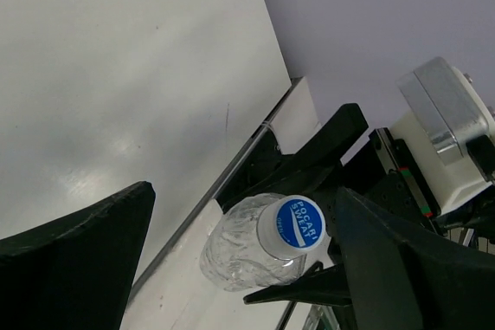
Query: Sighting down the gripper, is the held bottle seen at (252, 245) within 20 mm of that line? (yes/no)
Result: no
